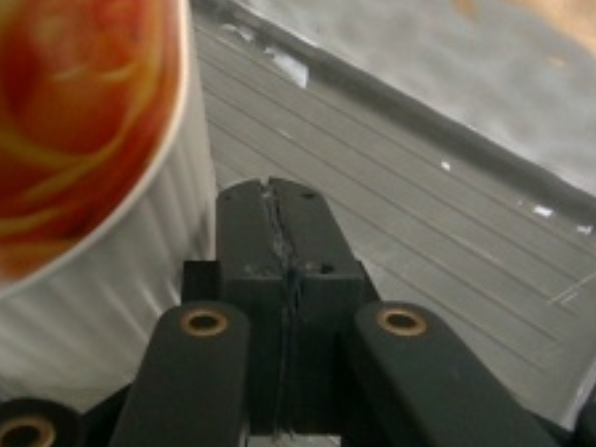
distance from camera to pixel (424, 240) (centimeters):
18.8
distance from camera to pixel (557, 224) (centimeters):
19.2
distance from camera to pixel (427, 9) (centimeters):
17.5
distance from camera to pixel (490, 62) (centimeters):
17.9
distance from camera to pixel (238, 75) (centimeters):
21.0
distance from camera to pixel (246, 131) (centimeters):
20.0
